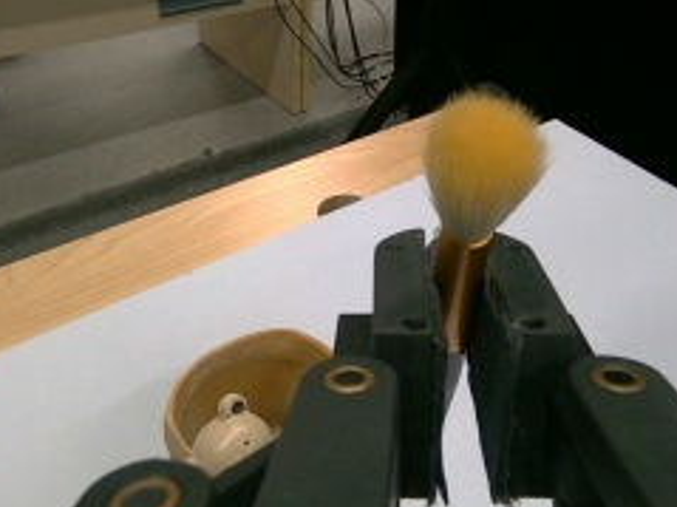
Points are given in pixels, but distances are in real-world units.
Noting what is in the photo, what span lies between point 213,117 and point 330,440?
175.3 centimetres

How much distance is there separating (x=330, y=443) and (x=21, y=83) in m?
2.045

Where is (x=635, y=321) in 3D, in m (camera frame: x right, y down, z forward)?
(0.201, 0.046, 0.401)

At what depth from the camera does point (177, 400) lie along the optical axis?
0.253 m

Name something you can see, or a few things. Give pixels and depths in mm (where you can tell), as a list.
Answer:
- cup [236, 389]
- brush [463, 278]: 92 mm

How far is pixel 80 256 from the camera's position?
451 mm

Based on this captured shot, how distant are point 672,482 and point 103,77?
79.98 inches

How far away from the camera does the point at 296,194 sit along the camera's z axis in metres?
0.520

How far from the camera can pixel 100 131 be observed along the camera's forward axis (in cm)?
165.6

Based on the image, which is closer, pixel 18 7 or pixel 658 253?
pixel 658 253

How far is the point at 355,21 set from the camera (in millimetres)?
1856

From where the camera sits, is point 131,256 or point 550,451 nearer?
point 550,451

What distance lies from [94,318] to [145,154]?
1283mm

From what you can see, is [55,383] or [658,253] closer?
[55,383]

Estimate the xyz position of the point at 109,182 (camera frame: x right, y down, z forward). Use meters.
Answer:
(-0.538, -0.168, 1.495)

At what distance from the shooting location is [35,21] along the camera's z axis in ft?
4.103

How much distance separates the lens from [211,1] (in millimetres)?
1437

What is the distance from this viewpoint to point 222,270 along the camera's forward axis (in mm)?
419
